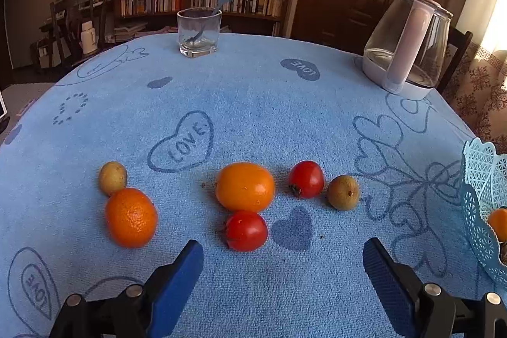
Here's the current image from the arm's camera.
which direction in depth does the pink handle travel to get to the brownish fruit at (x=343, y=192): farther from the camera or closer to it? closer
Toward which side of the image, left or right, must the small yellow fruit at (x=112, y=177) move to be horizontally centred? right
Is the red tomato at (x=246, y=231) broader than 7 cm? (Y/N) N
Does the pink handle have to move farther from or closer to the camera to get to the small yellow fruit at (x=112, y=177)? closer
